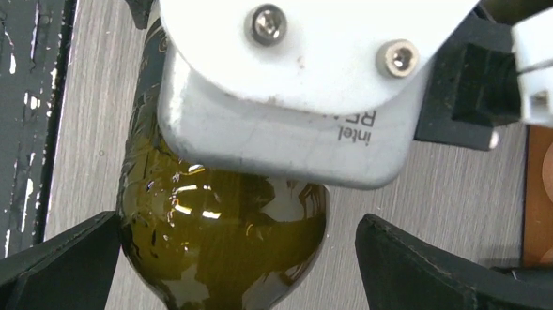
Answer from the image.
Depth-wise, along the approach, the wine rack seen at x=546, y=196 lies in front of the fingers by 12.4 centimeters.
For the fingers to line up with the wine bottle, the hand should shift 0.3 centimeters to the left.
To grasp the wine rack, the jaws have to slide right.
